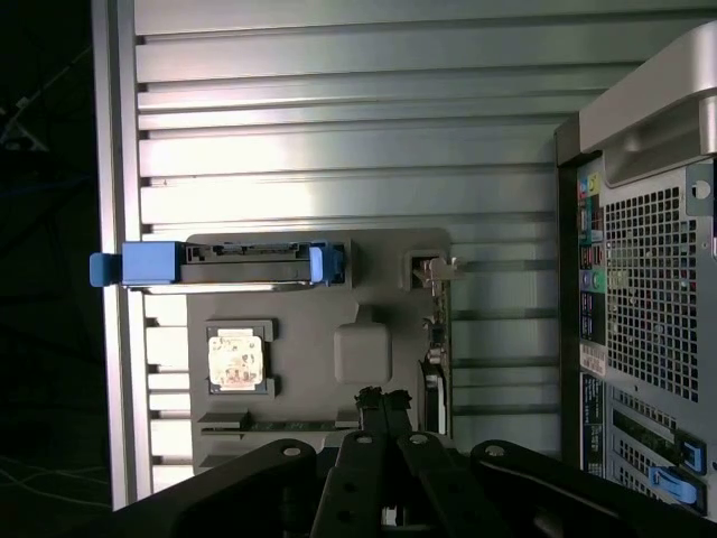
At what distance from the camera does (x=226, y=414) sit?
0.361m

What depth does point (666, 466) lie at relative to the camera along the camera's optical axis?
255 millimetres

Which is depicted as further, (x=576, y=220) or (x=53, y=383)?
(x=53, y=383)

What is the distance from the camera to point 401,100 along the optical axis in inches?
14.14

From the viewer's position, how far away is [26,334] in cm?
124.5

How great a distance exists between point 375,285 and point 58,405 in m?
1.297

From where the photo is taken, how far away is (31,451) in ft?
4.160

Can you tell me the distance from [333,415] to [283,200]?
18.3 centimetres

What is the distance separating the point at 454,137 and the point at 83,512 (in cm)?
149.4

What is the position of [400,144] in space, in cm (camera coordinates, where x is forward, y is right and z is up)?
(36.0, 3.5, 10.7)

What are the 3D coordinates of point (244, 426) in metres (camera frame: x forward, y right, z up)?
(0.351, -0.090, -0.121)

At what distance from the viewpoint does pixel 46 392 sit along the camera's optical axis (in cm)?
125.0

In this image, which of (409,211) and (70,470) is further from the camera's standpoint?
(70,470)

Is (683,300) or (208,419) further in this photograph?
(208,419)

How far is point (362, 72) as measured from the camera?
14.19 inches

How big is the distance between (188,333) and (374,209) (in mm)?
186

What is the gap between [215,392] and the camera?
35.3cm

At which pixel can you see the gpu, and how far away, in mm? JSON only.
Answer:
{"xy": [437, 336], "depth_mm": 288}
